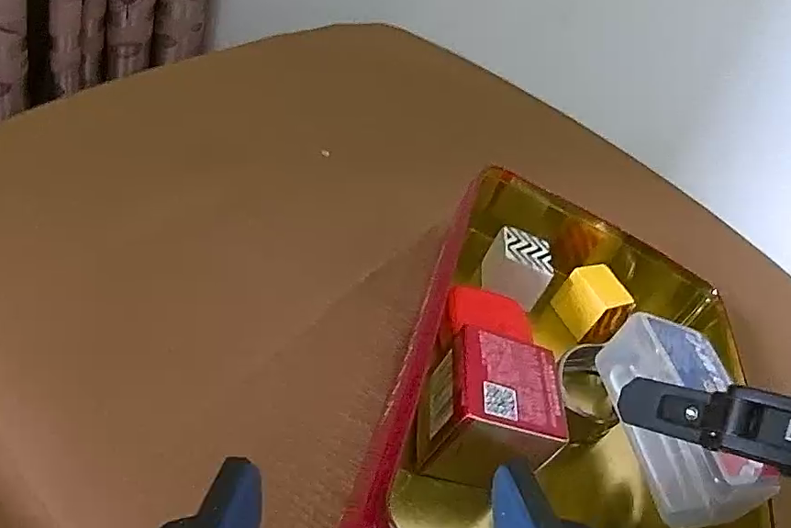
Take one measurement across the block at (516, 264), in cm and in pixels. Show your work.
True size ≈ 3.9 cm
Edges: (488, 249), (549, 283)
Size in the image = √((549 − 488)² + (283 − 249)²) = 70 px
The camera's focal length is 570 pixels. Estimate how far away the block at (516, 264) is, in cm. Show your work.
Depth = focal length × true size ÷ size in the image = 570 × 3.9 ÷ 70 = 31.8 cm
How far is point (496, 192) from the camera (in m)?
0.333
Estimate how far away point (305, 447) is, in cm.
23.9
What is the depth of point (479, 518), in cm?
22.0
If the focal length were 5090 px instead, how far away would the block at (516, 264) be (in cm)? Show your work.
Depth = focal length × true size ÷ size in the image = 5090 × 3.9 ÷ 70 = 283.6 cm
